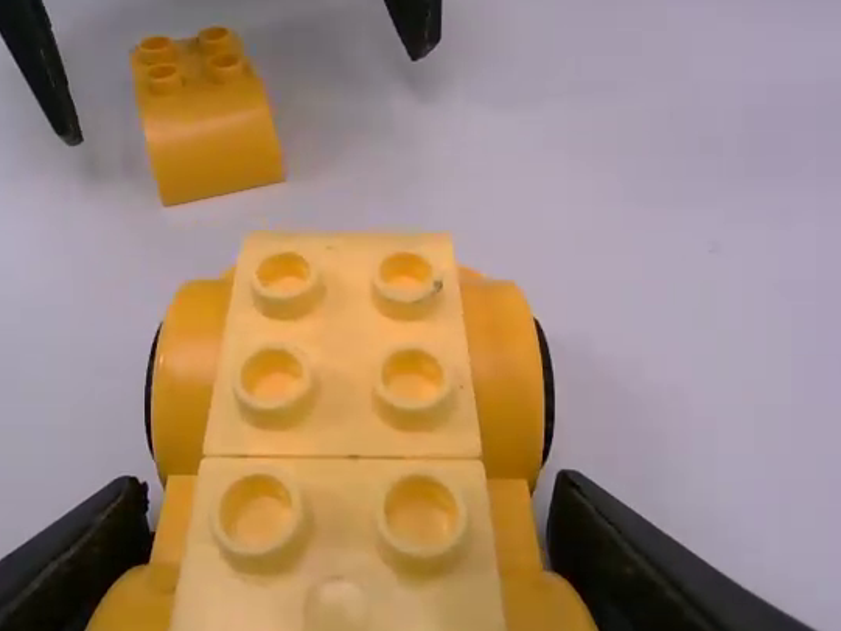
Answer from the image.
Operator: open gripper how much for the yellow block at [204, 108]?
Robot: 0.031 meters
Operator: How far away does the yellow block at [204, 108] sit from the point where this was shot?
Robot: 0.152 meters
